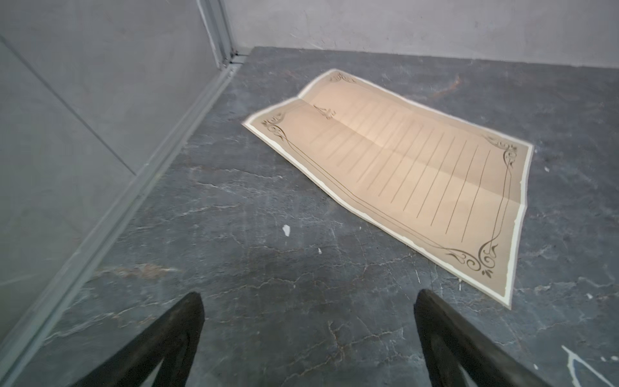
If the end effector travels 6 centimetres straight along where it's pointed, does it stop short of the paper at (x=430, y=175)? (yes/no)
Yes

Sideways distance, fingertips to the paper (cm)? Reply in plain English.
12.6 centimetres right to line up with the paper.

